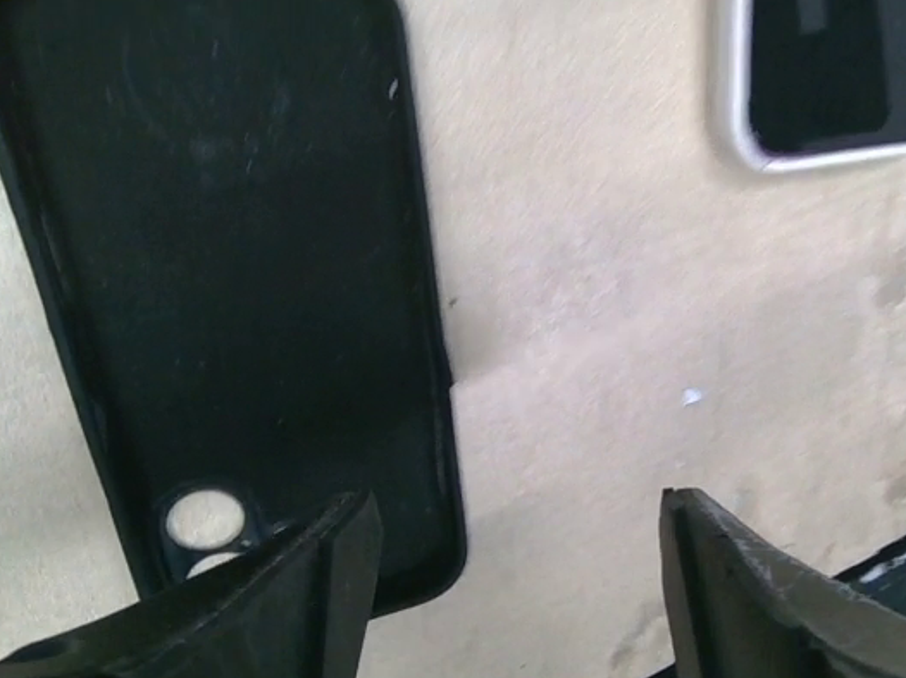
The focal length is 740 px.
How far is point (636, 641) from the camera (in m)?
0.244
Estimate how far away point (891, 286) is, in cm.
23.8
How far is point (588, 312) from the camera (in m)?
0.197
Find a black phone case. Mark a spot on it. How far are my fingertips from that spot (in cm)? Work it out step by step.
Where the fingertips would meet: pixel (521, 505), depth ≈ 14.8 cm
Black phone case: pixel (197, 85), depth ≈ 14.2 cm
Ahead = object depth - fingertip depth = 14.2 - 14.8 = -0.6 cm
Right of the fingertips ≈ -6.3 cm
Down from the fingertips ≈ -8.2 cm
Total distance = sqrt(ahead^2 + right^2 + down^2) = sqrt((-0.6)^2 + (-6.3)^2 + (-8.2)^2) = 10.4 cm
